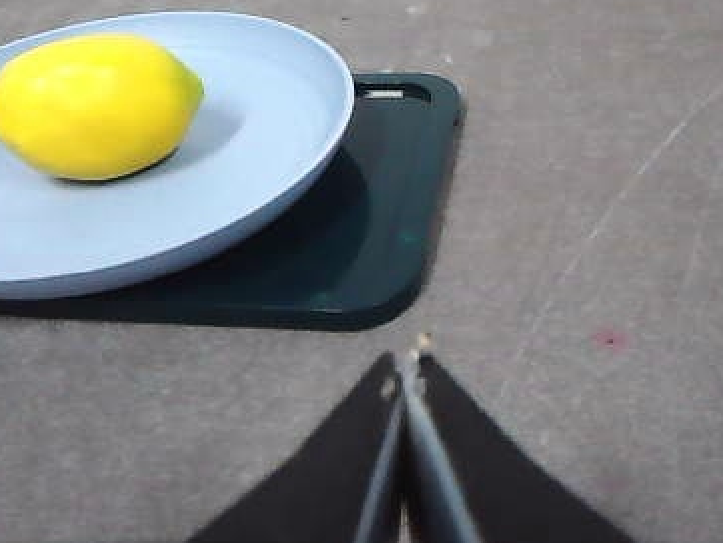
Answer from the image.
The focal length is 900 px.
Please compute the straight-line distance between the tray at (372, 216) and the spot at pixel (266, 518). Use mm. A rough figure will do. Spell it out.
Two hundred fifty-three millimetres
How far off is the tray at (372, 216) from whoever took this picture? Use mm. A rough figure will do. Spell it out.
Three hundred thirty-five millimetres
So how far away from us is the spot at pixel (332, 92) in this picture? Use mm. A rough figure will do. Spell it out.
Three hundred sixty-five millimetres
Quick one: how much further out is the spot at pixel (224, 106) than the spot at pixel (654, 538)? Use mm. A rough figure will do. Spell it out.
One hundred sixty-nine millimetres
